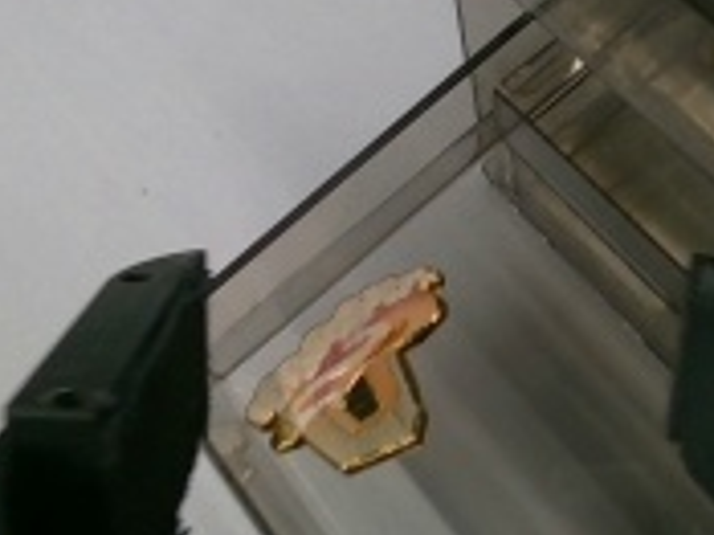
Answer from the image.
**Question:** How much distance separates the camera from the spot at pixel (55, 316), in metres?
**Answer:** 0.198 metres

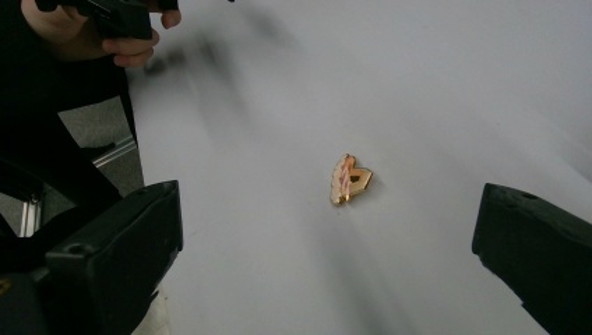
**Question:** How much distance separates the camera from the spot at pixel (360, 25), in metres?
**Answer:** 0.295 metres

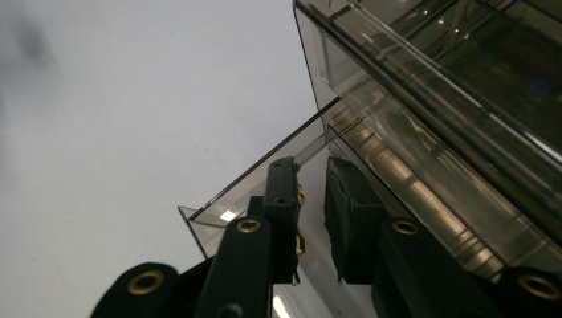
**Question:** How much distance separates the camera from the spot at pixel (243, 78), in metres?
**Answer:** 0.198 metres

